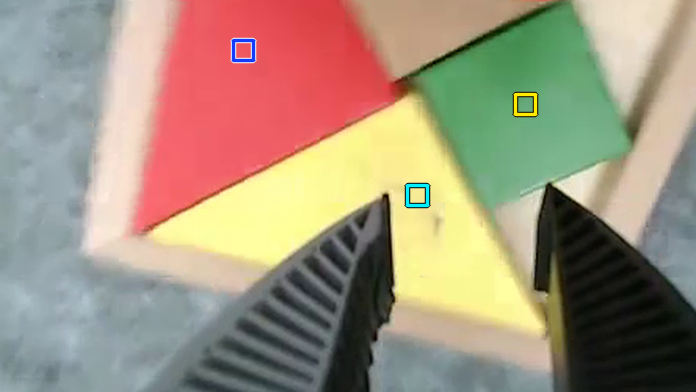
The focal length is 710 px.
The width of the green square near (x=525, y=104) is 3.4 cm.
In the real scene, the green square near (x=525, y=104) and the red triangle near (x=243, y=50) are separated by 5.7 cm, point to point.
